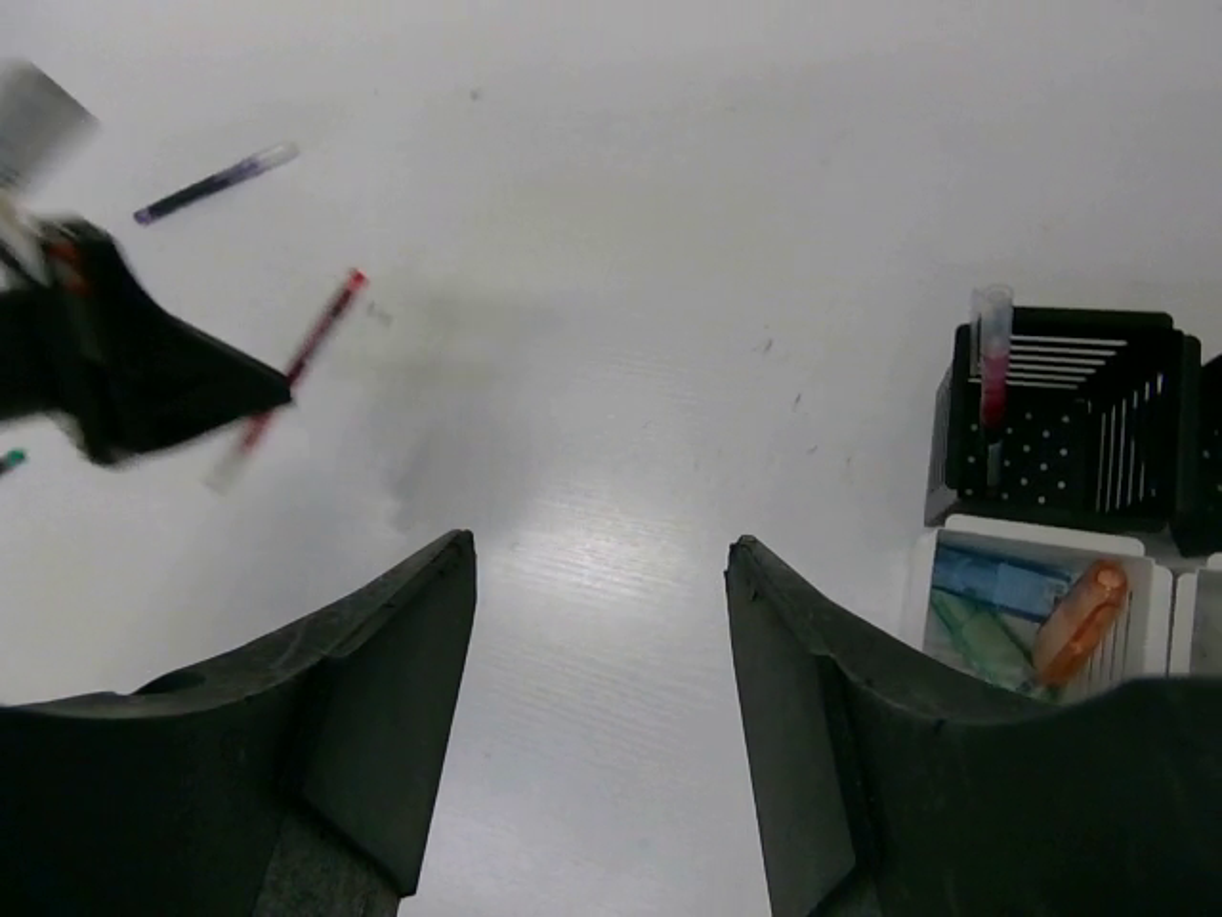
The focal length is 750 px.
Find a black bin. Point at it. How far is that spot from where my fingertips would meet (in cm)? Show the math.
Where the fingertips would meet: pixel (598, 549), depth ≈ 14.9 cm
Black bin: pixel (1104, 409), depth ≈ 35.7 cm
Ahead = object depth − fingertip depth = 35.7 − 14.9 = 20.8 cm
Right of the fingertips ≈ 23.5 cm
Down from the fingertips ≈ -4.0 cm
Distance = √(ahead² + right² + down²) = √(20.8² + 23.5² + (-4.0)²) = 31.6 cm
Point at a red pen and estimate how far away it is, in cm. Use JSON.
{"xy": [226, 467], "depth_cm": 51.0}
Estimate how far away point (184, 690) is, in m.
0.07
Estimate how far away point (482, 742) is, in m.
0.43
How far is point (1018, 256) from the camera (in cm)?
40.3
